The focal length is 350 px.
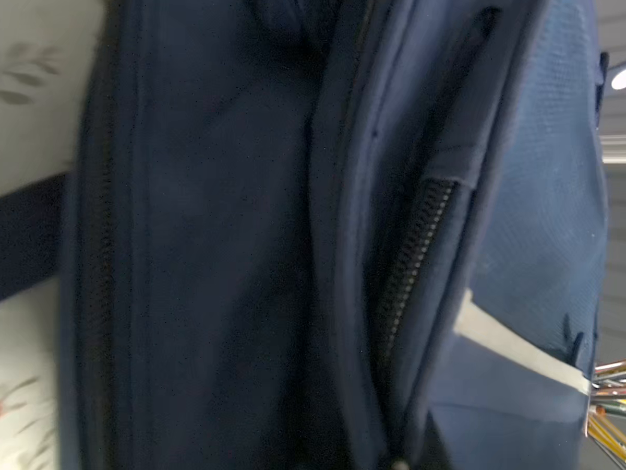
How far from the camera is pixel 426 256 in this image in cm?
7.7

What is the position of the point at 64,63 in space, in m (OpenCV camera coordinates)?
(-0.073, -0.049, 0.124)

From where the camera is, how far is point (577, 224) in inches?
4.87

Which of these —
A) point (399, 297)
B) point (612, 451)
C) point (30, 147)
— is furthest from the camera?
point (612, 451)

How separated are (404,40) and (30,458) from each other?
0.529 feet

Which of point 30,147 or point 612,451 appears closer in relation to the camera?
point 30,147

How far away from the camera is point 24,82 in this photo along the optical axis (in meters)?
0.120

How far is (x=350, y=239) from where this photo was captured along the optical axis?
0.262 feet

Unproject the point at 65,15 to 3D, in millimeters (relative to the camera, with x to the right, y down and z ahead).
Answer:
(-72, -62, 123)

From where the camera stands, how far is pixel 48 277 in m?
0.129

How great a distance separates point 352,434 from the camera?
77 mm

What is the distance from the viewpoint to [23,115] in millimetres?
121

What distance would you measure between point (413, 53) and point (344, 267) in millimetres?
47

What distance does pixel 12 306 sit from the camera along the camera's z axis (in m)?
0.126

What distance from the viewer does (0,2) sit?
4.53 inches

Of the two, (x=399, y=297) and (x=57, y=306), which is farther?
(x=57, y=306)

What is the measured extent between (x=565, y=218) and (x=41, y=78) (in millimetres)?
176

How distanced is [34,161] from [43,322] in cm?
4.7

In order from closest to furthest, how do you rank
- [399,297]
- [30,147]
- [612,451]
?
1. [399,297]
2. [30,147]
3. [612,451]

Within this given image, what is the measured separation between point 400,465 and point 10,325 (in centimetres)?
12.1

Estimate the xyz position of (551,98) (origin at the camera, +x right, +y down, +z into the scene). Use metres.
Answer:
(0.061, -0.033, 0.079)

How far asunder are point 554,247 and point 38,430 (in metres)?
0.183
